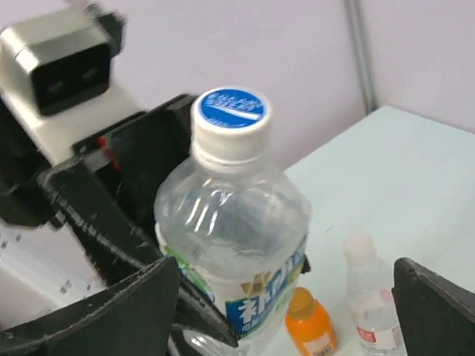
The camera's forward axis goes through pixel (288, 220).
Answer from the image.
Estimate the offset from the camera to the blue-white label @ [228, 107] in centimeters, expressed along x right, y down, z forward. (-2.2, -4.2, 14.7)
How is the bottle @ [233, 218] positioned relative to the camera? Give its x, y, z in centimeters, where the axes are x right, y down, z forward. (-2.3, -0.1, 16.8)
